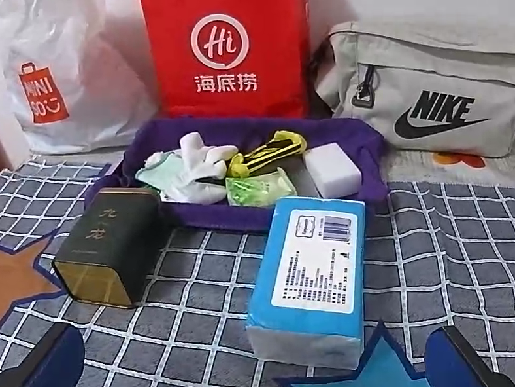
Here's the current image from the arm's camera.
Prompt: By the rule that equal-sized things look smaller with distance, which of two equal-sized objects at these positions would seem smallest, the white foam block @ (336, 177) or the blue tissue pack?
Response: the white foam block

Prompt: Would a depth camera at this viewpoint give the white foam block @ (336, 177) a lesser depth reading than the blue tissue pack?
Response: no

